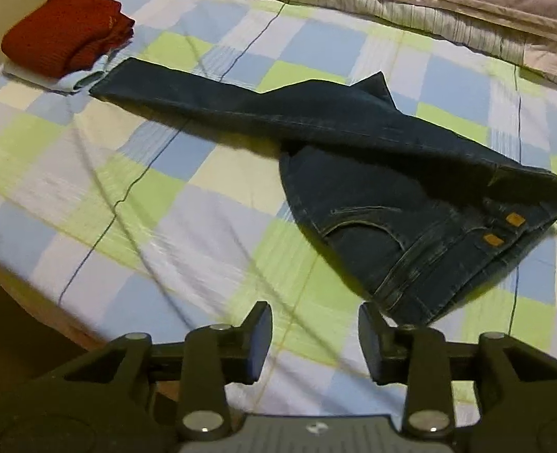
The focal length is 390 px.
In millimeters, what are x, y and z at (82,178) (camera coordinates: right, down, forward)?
(-314, -76, 560)

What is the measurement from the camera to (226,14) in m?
0.79

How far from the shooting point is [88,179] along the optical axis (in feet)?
1.83

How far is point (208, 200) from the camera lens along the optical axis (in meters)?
0.54

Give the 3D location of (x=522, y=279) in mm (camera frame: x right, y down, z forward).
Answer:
(349, 77, 477)

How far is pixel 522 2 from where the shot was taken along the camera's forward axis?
618 millimetres

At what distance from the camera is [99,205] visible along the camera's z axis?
0.54 m

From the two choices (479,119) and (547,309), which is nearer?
(547,309)

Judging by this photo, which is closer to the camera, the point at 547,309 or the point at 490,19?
the point at 547,309

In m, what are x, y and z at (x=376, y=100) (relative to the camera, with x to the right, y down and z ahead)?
(0.149, -0.198, 0.571)

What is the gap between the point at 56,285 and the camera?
474 millimetres

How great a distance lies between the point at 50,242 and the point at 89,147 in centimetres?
17.6

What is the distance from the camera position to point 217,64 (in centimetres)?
69.9

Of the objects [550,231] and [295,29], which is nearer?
[550,231]

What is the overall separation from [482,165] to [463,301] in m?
0.19

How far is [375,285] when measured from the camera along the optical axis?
1.502 ft

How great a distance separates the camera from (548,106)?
65.4cm

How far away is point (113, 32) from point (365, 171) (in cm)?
59.4

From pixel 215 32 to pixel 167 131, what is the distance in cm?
30.2

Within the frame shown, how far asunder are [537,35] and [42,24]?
3.620 feet

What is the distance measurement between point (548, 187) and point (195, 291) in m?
0.52
